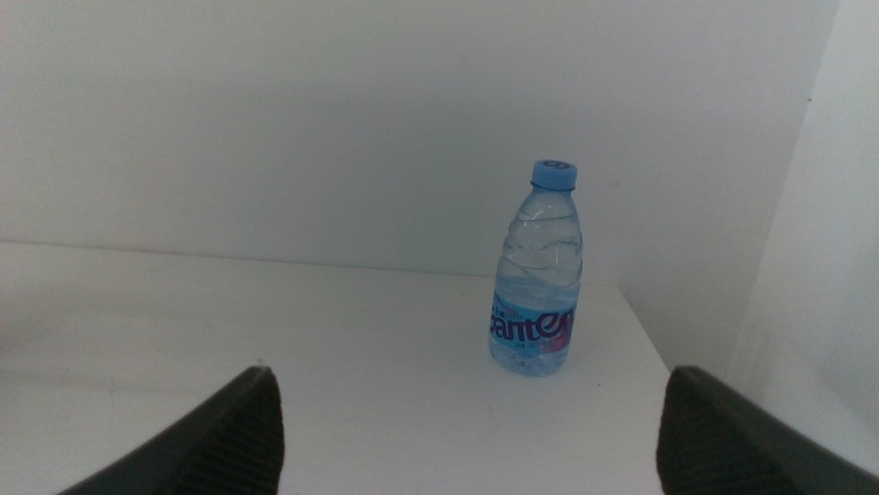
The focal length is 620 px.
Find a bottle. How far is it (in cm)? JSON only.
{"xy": [541, 256], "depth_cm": 43.9}
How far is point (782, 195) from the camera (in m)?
0.61
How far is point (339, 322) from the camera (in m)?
0.53
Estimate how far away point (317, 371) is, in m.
0.46
